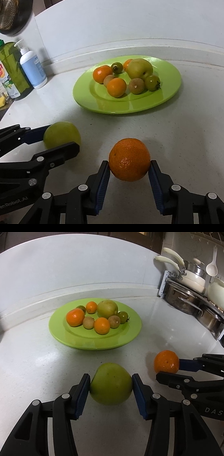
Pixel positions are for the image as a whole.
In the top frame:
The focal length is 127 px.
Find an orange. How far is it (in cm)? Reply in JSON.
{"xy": [129, 159], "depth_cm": 10.2}
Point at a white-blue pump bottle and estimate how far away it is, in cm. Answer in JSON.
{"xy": [32, 69], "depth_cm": 27.1}
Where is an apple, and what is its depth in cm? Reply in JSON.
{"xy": [61, 134], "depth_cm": 12.9}
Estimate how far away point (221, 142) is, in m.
0.15
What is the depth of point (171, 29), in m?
0.25
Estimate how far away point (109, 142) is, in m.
0.17
